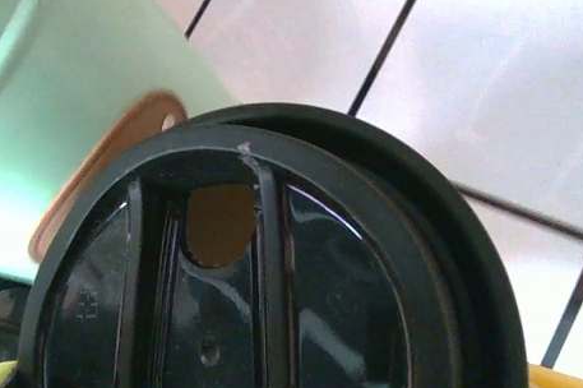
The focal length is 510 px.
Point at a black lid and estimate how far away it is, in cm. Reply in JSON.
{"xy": [290, 366], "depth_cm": 6.7}
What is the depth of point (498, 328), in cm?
6.5
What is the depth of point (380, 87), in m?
0.21
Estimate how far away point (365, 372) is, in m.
0.06
